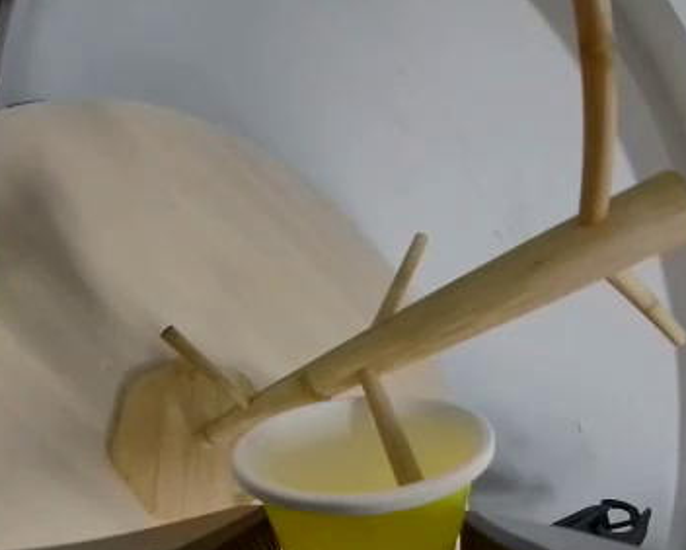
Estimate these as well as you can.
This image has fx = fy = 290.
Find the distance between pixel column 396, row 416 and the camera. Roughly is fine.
From where the picture was taken, pixel column 396, row 416 is about 10 centimetres away.
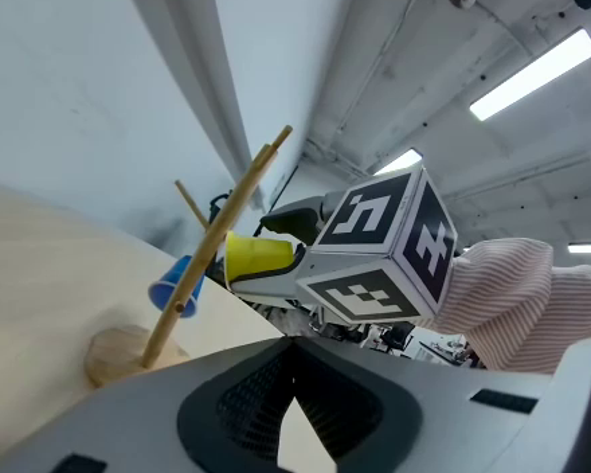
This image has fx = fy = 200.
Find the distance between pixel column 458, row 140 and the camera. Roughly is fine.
From where the picture was taken, pixel column 458, row 140 is about 219 centimetres away.
